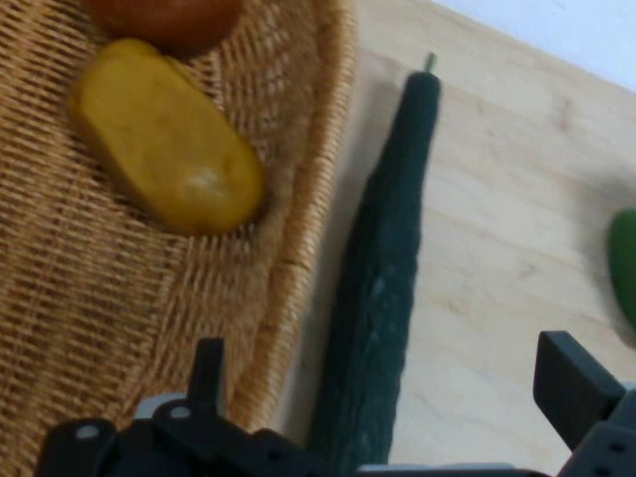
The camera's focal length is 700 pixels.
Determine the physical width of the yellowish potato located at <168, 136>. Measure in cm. Around 5.3cm
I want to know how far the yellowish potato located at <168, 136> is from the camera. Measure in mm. Around 289mm
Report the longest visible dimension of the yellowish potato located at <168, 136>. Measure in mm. Around 93mm
